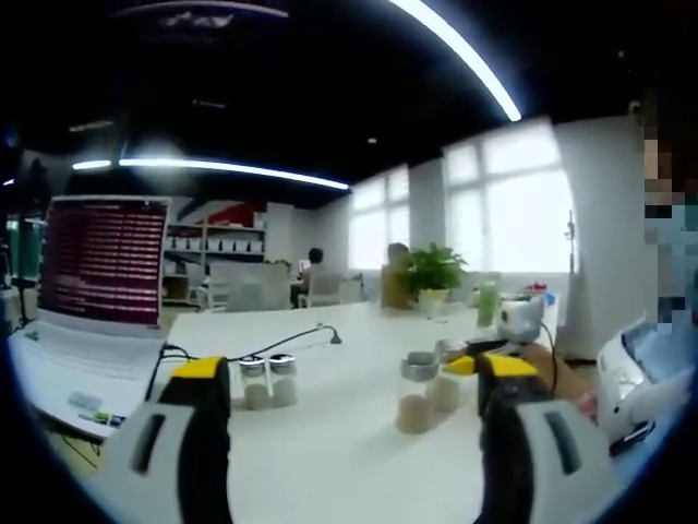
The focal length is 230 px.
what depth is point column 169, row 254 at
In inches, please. around 146.0 inches
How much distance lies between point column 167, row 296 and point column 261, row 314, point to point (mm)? around 4379 millimetres
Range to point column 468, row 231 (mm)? around 2566 millimetres
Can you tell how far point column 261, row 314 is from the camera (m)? around 1.042 metres
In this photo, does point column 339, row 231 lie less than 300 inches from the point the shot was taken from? yes
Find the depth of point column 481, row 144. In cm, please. around 234.3 centimetres
